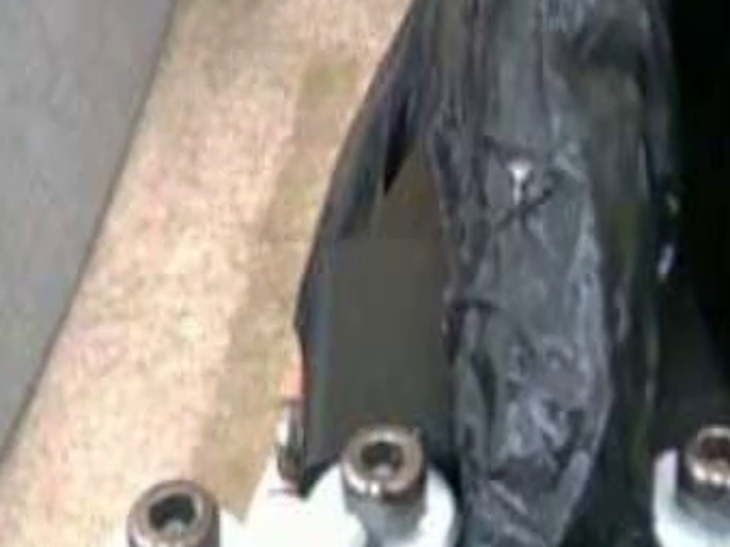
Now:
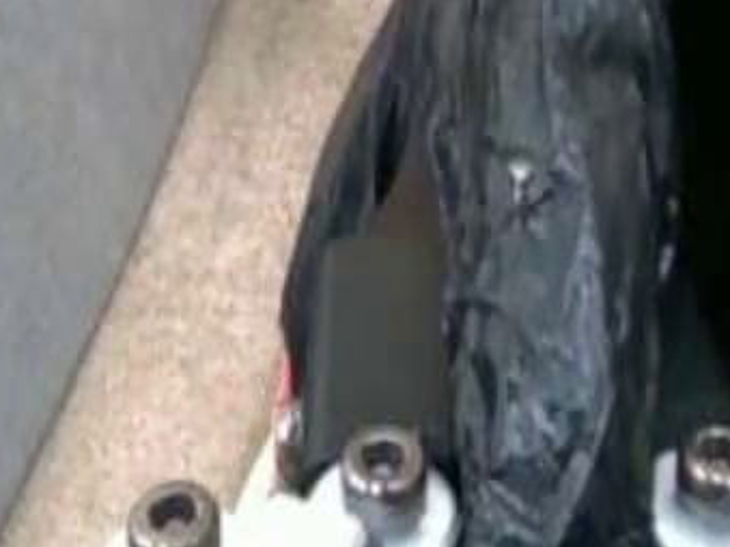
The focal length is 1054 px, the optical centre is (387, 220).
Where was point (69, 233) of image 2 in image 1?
[23, 248]
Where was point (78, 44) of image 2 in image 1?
[25, 65]
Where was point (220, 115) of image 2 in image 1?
[171, 125]
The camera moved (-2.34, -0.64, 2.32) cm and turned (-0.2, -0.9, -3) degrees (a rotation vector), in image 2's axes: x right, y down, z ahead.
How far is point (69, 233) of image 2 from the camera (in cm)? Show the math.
Match in image 1: (23, 248)
Lens distortion: small
Without the rotation = (23, 248) rotated by (0.2, 0.9, 3) degrees = (41, 226)
Parallax in x = 41 - 69 = -28 px
Pixels from centre = 41 - 387 = -346 px
Depth = (focal length × move right - pixels from centre × move ahead) / parallax = (1054 × (-2.34) - (-346) × 2.32) / (-28) = (-2466.36 - (-802.72)) / (-28) = -1663.64 / (-28) = 59.4 cm
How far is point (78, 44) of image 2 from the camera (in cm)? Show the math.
Match in image 1: (25, 65)
Lens distortion: small, but non-square pixels can throw off triangulation
Depth by eye ≈ 61.1 cm
